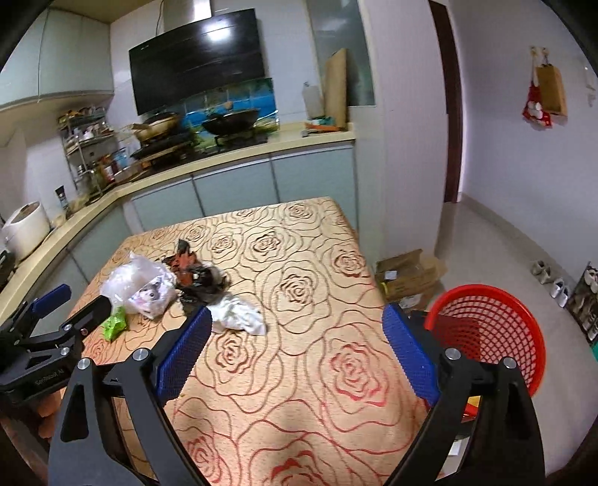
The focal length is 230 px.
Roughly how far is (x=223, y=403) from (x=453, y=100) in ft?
7.616

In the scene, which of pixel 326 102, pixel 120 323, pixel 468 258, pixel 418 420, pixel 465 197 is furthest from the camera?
pixel 465 197

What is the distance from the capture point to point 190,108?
1172 millimetres

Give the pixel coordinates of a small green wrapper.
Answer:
[115, 325]

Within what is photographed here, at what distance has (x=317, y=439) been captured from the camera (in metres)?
0.153

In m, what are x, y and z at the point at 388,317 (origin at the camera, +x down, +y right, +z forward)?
(0.038, 0.048, 0.110)

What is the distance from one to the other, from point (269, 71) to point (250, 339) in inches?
58.48

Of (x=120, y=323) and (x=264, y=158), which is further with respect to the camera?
(x=264, y=158)

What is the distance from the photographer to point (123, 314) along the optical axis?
0.291m

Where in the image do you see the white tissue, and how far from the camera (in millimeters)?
(239, 318), 268 millimeters

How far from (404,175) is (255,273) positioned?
2.267ft

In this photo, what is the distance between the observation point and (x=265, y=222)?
523mm

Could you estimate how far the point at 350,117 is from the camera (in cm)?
89.6

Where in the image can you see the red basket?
(497,329)

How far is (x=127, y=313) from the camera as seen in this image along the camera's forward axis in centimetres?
31.6

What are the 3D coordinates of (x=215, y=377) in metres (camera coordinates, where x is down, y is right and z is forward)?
(0.150, -0.094, 0.220)

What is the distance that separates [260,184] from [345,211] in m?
0.434

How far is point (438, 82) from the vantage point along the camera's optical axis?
0.572m

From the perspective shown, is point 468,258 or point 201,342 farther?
point 468,258

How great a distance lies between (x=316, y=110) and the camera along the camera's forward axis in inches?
48.39
